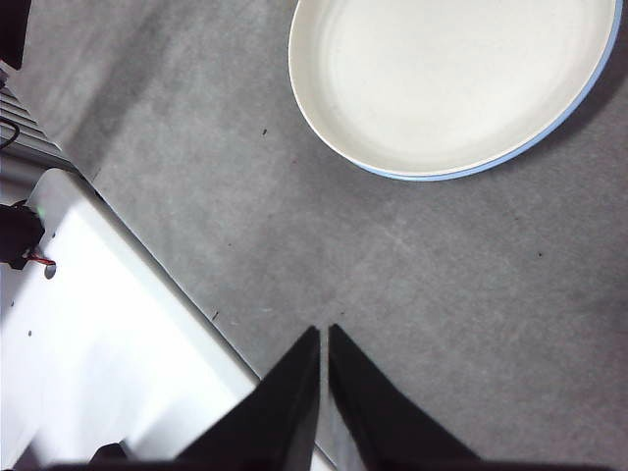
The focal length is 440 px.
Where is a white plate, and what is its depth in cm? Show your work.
Pixel: (419, 88)
Edges: (293, 90), (588, 90)
Span in the image = 588 − 293 = 295 px
True span ≈ 18.9 cm
Depth = focal length × true span / span in the image = 440 × 18.9 / 295 = 28.2 cm
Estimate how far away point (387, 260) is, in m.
0.30
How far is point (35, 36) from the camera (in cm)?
57.1
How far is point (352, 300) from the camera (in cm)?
30.9
